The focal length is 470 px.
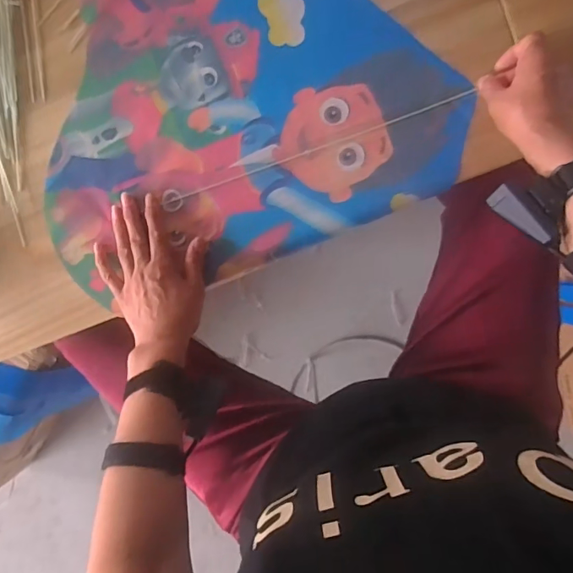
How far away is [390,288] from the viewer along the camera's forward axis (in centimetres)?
111.8

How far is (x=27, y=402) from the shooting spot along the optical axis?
826 millimetres

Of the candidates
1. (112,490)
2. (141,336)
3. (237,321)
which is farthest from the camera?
(237,321)

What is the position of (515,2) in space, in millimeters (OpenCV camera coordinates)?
(270, -336, 580)

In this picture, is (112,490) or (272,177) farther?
(272,177)

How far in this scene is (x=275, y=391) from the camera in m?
0.642

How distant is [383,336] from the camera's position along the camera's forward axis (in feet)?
3.707

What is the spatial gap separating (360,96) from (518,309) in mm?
317

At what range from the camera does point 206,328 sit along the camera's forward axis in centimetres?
112.1

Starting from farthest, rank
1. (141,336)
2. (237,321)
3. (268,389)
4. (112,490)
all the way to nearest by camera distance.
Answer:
(237,321), (268,389), (141,336), (112,490)

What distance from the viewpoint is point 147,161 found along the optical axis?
0.565 meters

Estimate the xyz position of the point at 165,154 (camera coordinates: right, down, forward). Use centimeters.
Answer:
(-14.5, -15.7, 56.6)

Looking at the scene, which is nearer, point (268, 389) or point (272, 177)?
point (272, 177)

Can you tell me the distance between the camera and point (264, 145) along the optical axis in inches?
22.38

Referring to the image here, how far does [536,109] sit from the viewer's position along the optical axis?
46.5 centimetres

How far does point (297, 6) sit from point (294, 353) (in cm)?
75.5

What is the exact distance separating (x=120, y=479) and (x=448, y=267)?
46.2 centimetres

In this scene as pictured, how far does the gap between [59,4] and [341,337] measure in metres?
0.836

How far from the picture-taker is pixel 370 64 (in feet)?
1.834

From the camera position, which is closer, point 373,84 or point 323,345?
point 373,84

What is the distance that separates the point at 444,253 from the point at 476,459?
405 mm

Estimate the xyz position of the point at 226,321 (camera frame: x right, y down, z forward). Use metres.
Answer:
(-0.145, 0.086, 1.129)

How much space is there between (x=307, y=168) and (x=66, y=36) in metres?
0.326
